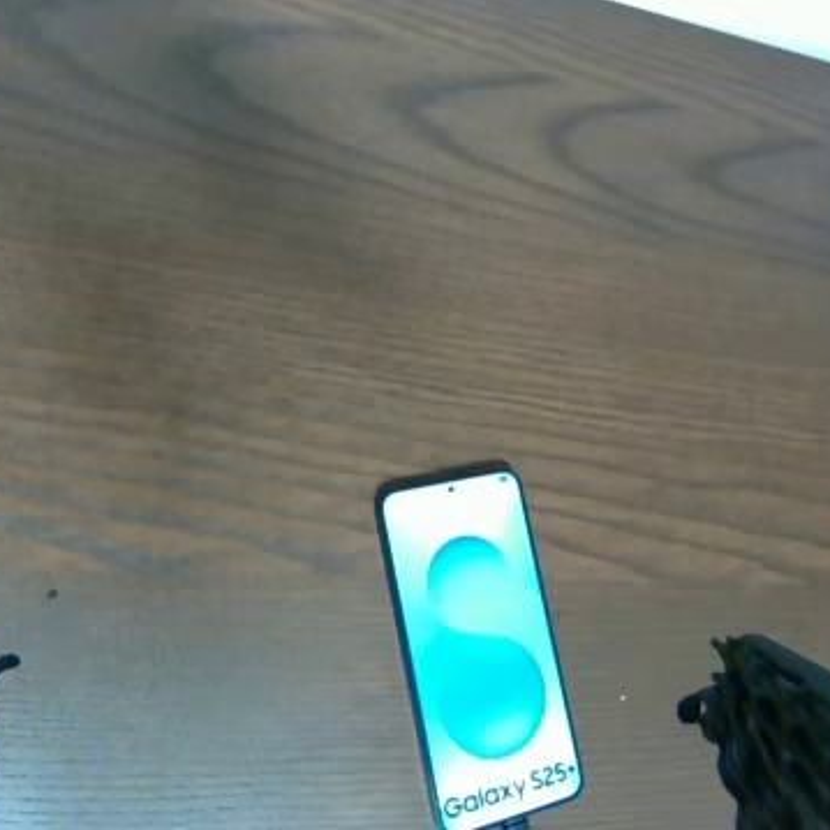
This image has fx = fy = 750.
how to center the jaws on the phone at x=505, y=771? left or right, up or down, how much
Adjust 7.4 cm right and 22.4 cm down.
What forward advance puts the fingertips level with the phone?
Close to 16.5 cm.
